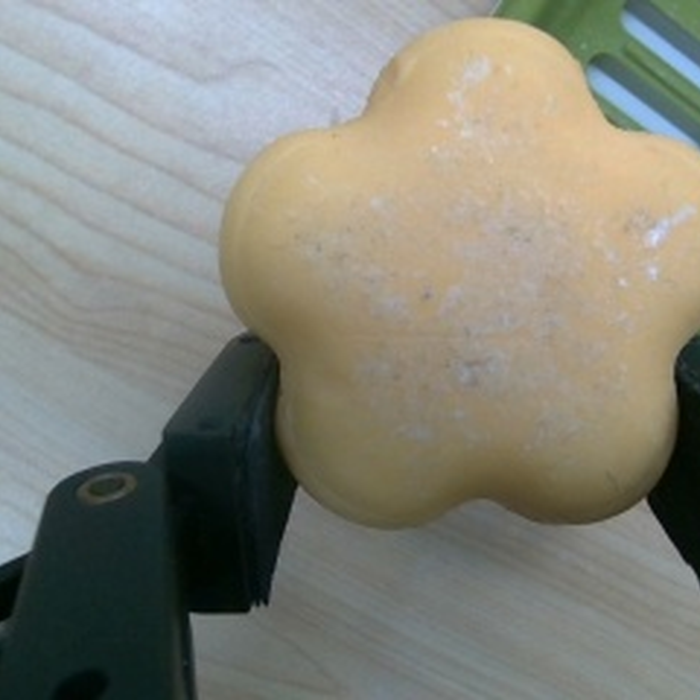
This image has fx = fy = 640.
Suppose the robot wants the orange flower-shaped soap to leave its view as fast as possible. Should it rotate the camera left or right? left
With x increasing rightward, is the step dx from the orange flower-shaped soap to the image centre positive? no
